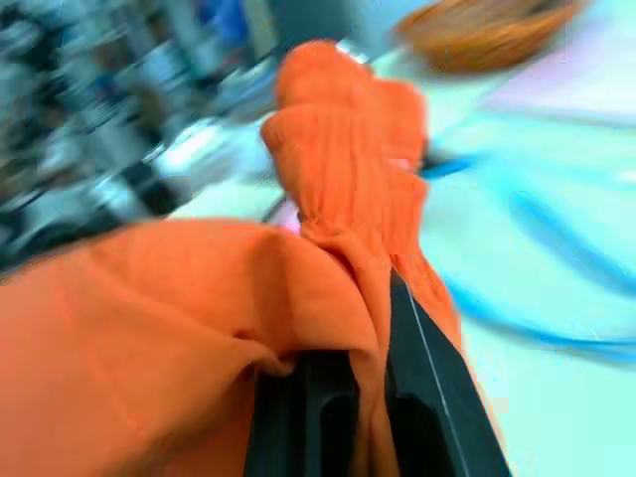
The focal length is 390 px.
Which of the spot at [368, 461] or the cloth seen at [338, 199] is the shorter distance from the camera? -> The spot at [368, 461]
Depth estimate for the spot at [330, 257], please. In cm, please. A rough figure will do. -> 7 centimeters
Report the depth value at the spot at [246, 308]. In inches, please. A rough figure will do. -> 3 inches
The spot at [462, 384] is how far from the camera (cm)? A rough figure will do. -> 6 centimeters
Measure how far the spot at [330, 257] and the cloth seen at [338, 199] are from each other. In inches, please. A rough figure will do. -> 1 inch
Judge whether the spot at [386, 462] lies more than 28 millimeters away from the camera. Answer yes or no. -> Yes
